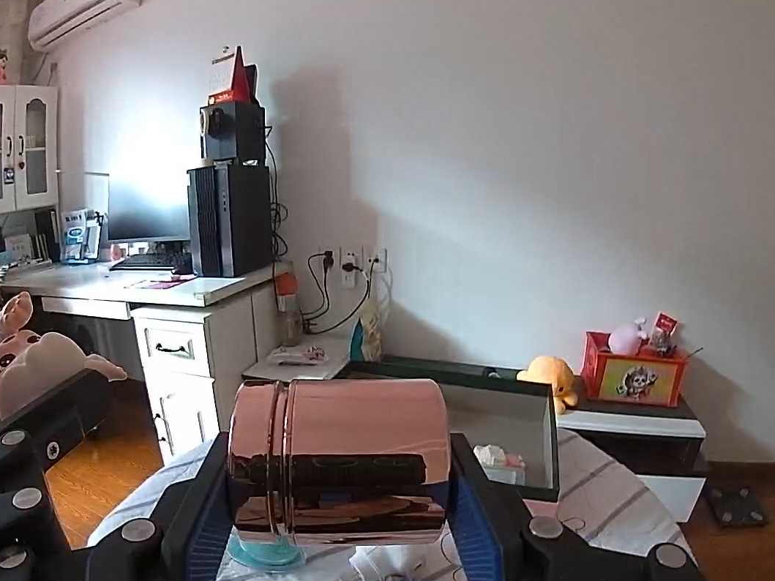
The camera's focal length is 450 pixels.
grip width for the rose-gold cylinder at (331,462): 49mm.
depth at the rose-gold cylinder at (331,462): 94mm.
